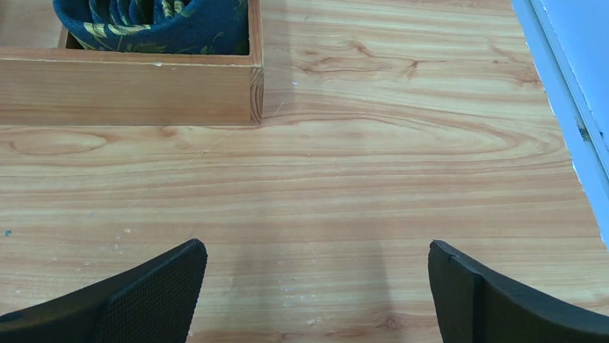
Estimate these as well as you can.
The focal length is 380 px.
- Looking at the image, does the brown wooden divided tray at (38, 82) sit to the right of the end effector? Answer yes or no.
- No.
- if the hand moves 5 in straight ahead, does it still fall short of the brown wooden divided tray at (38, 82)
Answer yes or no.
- No.
